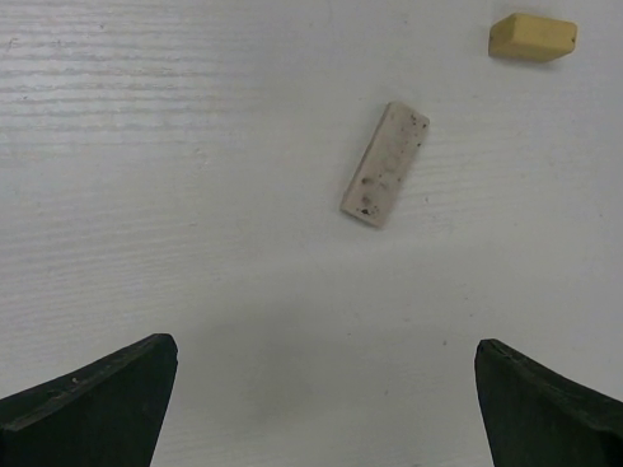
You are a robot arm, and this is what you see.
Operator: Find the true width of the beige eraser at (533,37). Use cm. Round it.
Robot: ~2 cm
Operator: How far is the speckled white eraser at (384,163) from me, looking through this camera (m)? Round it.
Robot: ~0.22 m
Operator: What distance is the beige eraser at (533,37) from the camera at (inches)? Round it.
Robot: ~9 in
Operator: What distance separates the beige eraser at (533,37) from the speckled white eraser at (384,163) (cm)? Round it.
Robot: ~9 cm
